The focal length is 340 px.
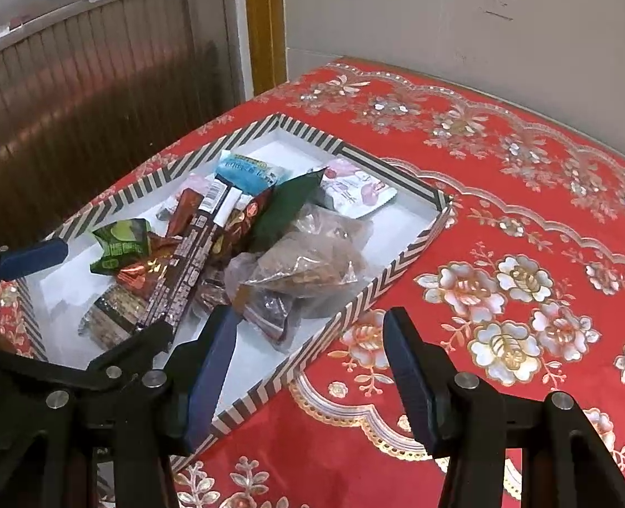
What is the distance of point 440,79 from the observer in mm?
555

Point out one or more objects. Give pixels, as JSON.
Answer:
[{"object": "clear bag", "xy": [306, 253]}]

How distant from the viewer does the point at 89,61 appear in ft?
1.28

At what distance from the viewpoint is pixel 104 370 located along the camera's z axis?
118mm

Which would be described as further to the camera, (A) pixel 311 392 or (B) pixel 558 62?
(B) pixel 558 62

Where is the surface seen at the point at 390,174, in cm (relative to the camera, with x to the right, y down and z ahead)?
(7.2, -7.2, 30.1)

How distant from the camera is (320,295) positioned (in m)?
0.20

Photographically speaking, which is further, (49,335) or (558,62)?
(558,62)

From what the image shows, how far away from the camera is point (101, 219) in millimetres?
276

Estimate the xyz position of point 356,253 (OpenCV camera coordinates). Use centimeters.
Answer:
(2.7, 0.0, 21.0)

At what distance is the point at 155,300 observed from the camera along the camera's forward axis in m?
0.20

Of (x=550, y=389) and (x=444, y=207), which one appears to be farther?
(x=444, y=207)

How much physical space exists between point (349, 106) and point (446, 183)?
0.20 meters

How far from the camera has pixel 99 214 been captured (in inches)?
10.73

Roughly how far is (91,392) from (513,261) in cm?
31.7

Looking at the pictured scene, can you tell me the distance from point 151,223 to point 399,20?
576 millimetres

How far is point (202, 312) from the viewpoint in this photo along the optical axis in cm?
22.1

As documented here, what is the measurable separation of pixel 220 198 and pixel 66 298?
0.542ft
